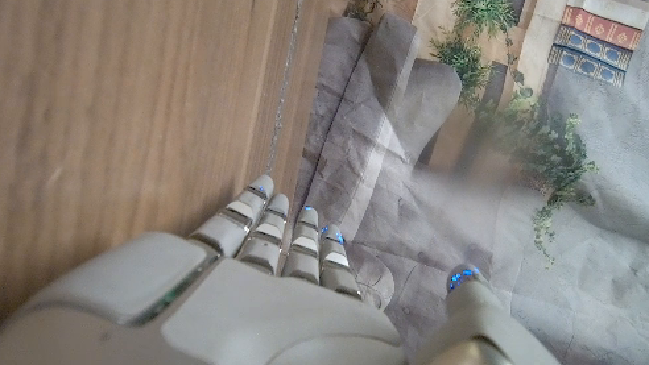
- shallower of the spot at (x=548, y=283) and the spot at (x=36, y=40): the spot at (x=36, y=40)
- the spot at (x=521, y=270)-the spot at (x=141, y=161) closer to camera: the spot at (x=141, y=161)
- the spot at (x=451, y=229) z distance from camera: 554 mm
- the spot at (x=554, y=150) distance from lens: 525 mm
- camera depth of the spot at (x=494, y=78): 532 mm
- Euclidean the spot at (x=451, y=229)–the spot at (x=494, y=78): 260 mm
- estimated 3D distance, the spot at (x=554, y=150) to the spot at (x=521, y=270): 211 mm
